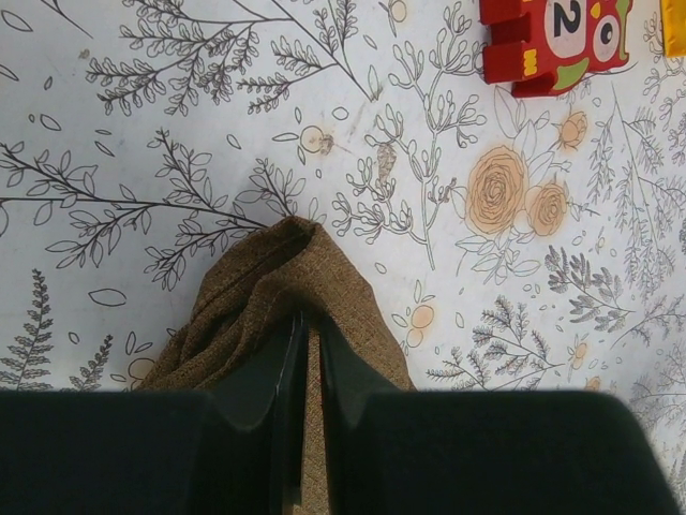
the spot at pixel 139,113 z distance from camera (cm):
12.5
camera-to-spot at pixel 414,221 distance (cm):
18.8
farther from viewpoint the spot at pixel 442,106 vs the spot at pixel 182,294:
spot at pixel 442,106
